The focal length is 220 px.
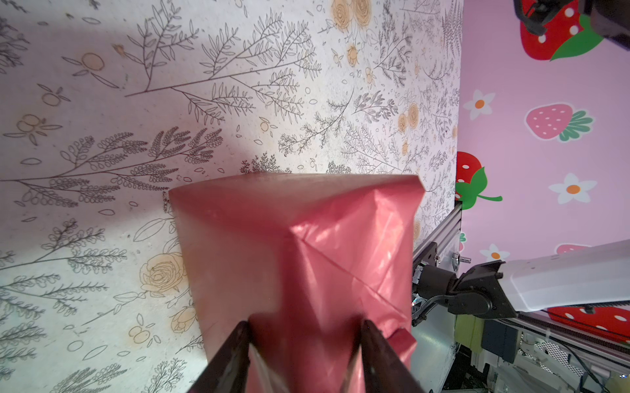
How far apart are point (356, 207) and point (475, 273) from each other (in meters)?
0.395

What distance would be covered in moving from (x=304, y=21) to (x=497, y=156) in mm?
589

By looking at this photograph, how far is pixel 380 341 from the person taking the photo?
0.078 meters

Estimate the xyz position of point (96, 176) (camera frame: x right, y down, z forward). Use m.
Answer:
(-0.119, -0.016, 0.126)

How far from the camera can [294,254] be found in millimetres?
61

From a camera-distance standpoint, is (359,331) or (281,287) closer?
(281,287)

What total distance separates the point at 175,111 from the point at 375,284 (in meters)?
0.157

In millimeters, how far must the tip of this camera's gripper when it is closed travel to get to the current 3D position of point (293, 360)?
25

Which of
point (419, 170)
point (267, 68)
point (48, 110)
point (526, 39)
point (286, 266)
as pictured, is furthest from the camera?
point (526, 39)

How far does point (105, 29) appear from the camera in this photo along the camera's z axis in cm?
12.1

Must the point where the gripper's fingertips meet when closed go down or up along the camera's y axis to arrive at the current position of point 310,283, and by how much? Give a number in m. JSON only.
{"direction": "up", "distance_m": 0.030}

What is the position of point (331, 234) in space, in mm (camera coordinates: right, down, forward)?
(8, 8, 67)

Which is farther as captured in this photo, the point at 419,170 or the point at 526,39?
the point at 526,39

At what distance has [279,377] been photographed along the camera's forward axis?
3.03 inches

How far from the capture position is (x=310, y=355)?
70 mm

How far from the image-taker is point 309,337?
6.8 centimetres

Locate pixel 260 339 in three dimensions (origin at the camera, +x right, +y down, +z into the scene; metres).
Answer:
(-0.017, 0.046, 0.082)

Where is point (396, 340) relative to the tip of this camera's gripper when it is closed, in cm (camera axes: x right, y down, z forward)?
(4.4, 0.8, 0.9)

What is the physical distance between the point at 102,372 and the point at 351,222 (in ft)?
0.601

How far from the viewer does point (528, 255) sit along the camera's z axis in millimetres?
564

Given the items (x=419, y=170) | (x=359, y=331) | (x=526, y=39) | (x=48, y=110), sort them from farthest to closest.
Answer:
(x=526, y=39)
(x=419, y=170)
(x=48, y=110)
(x=359, y=331)

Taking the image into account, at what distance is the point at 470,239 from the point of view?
0.650 meters

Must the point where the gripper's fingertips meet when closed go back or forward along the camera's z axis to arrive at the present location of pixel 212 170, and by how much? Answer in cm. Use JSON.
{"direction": "forward", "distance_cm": 7.4}

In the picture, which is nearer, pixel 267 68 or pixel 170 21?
pixel 170 21

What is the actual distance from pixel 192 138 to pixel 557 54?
2.227ft

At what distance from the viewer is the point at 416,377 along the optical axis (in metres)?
0.549

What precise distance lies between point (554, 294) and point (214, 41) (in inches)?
18.41
